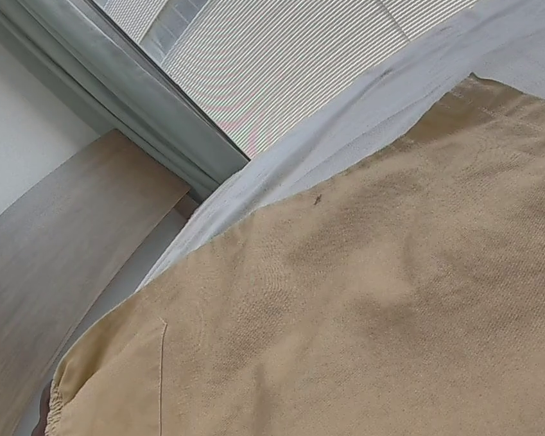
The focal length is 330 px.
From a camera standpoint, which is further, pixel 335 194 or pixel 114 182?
pixel 114 182

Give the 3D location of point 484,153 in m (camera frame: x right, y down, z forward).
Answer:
(0.094, -0.033, 0.133)

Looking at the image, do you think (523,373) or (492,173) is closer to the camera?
(523,373)

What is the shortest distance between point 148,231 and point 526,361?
1211 millimetres

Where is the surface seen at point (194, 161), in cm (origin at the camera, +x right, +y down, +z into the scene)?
(-29.3, -21.2, 127.9)

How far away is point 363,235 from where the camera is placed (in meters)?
0.154

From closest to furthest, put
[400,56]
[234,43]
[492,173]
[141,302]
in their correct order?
[492,173], [141,302], [400,56], [234,43]

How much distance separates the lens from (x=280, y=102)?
3.821 ft

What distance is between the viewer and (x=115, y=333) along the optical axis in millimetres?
283

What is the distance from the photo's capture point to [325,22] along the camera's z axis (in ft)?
3.197

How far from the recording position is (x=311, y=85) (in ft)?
3.588

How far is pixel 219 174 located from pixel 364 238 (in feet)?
3.850

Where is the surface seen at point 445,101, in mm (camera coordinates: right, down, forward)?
(104, -77, 189)

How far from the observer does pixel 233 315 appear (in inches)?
6.72

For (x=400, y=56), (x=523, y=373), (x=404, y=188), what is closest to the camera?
(x=523, y=373)

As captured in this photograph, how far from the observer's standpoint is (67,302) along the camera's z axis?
88.1 centimetres

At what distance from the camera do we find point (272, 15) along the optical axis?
1.024 meters

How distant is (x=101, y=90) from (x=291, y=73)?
26.98 inches

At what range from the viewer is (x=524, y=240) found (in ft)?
0.273

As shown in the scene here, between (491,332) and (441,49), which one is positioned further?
(441,49)

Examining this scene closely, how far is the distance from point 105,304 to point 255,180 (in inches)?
24.70

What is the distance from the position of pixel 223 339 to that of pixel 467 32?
19.72 inches

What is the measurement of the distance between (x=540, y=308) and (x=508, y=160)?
0.076 m
